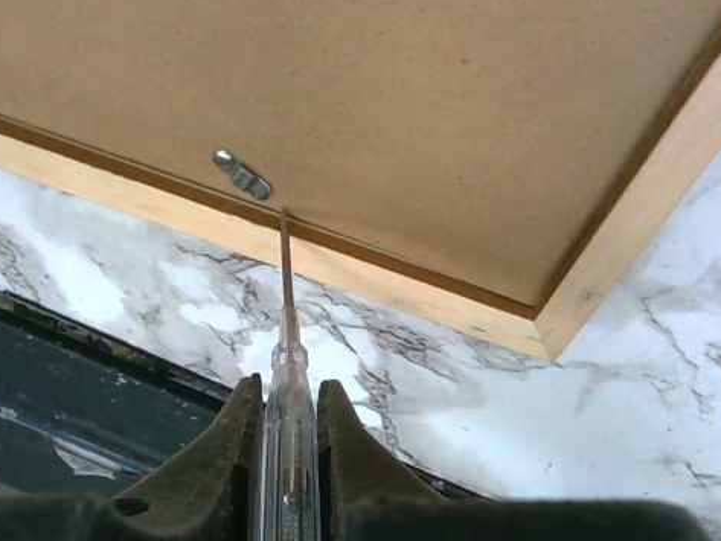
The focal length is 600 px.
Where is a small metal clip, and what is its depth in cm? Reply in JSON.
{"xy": [244, 172], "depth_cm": 20.3}
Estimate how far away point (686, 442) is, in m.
0.242
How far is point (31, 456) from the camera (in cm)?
33.3
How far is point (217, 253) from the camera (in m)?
0.240
